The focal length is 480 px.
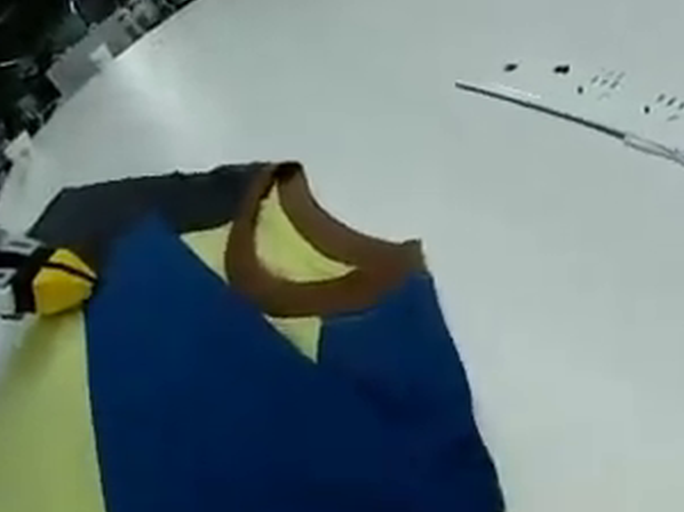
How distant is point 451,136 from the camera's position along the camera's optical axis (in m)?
0.25

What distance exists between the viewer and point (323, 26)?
0.49 m

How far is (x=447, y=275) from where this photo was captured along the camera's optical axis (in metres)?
0.19

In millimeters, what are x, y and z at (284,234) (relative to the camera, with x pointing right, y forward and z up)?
(-29, 245, 11)

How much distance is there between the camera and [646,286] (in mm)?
144

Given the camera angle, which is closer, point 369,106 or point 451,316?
point 451,316

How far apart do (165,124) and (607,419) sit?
0.51m

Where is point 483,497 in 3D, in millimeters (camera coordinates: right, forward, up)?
(36, 117, -67)

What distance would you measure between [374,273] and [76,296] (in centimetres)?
23.2

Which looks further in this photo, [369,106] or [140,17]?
[140,17]

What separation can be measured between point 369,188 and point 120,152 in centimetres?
41.4

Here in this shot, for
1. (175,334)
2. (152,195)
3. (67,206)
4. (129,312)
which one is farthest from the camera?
(67,206)

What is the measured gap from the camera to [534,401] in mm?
139

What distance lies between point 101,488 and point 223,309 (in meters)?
0.11

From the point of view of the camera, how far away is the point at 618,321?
14.2 centimetres

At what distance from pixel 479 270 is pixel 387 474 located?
3.48 inches

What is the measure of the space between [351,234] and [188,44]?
2.482 feet

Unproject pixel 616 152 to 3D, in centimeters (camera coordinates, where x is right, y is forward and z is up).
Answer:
(12.2, 19.1, 5.1)

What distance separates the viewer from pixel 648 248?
15.3cm

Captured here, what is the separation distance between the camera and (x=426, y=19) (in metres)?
0.39

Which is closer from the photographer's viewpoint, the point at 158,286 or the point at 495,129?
the point at 495,129

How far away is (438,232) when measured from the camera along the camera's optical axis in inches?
8.13

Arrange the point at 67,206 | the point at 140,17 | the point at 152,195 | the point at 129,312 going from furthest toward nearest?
the point at 140,17
the point at 67,206
the point at 152,195
the point at 129,312
